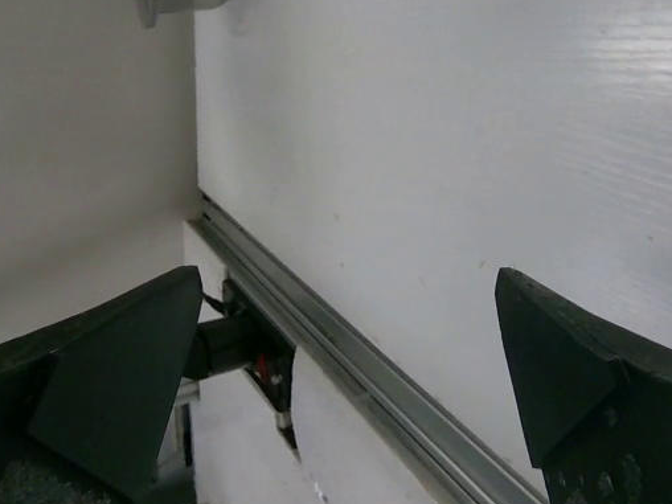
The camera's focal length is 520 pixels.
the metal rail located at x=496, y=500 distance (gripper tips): 0.247 m
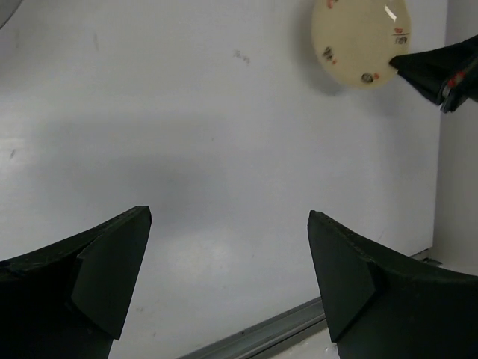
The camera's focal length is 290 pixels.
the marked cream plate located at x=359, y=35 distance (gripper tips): 0.397 m
